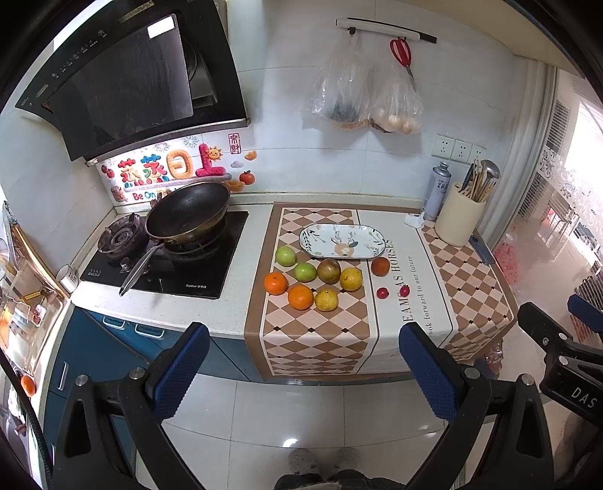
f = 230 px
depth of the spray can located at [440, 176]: 70.0cm
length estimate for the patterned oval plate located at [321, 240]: 27.6cm
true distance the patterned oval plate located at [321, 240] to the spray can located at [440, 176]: 50.6cm
